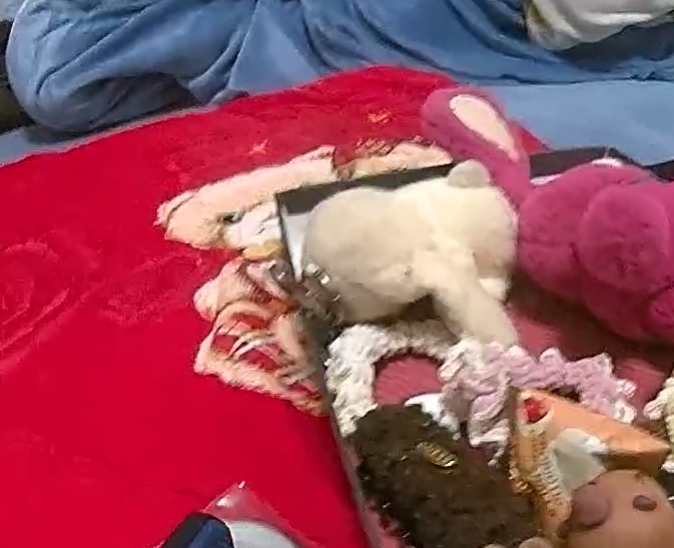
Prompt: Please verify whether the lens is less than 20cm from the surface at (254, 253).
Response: no

